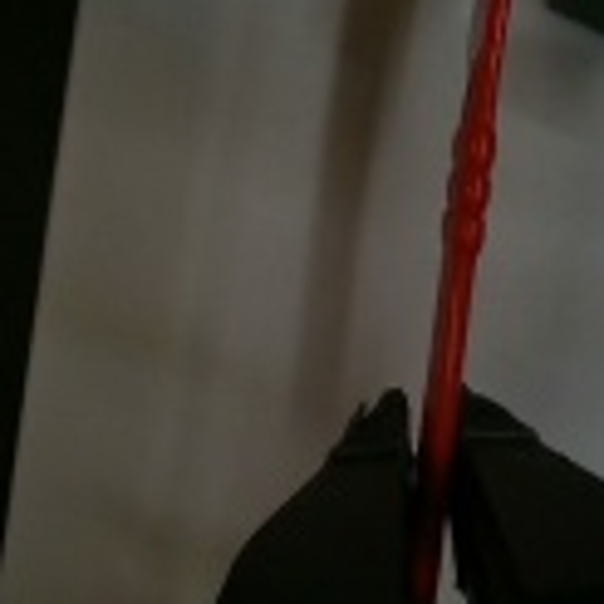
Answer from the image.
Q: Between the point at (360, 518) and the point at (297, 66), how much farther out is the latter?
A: Approximately 110 mm.
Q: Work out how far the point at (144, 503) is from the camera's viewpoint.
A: Maybe 209 mm.
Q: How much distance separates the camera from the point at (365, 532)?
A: The camera is 86 mm from the point at (365, 532).
